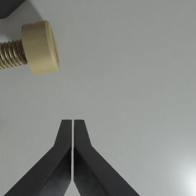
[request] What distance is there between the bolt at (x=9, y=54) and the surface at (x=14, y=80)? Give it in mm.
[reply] Estimated: 38 mm.
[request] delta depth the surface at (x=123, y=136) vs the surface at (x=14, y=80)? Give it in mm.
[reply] Close to 31 mm.
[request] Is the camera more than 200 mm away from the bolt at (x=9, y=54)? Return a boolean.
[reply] False
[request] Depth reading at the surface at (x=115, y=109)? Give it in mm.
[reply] I'd estimate 193 mm.
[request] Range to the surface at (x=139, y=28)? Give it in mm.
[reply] I'd say 171 mm.
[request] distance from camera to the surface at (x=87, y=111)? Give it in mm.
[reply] Close to 190 mm.
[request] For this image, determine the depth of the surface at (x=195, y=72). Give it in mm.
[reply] Approximately 190 mm.
